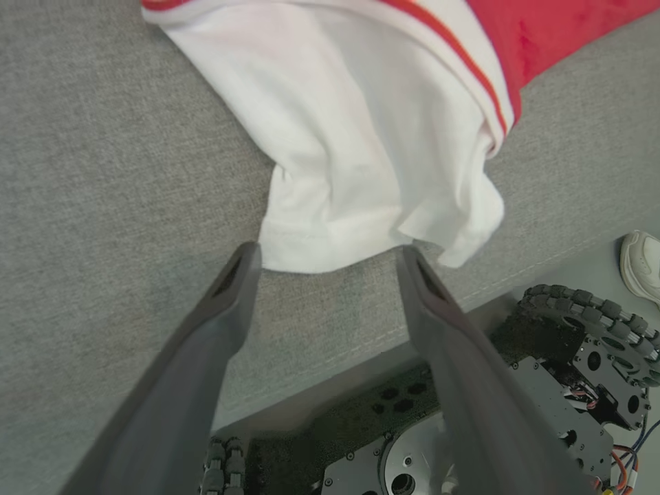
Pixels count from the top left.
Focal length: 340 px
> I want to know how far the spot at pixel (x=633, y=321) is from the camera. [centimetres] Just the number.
41.2
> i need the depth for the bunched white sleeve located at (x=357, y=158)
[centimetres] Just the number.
12.0
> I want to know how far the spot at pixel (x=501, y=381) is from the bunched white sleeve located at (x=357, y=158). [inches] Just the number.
3.3
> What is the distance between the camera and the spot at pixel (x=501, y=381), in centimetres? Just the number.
6.4
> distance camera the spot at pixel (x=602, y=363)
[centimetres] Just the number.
41.8
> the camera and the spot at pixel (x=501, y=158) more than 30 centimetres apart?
no
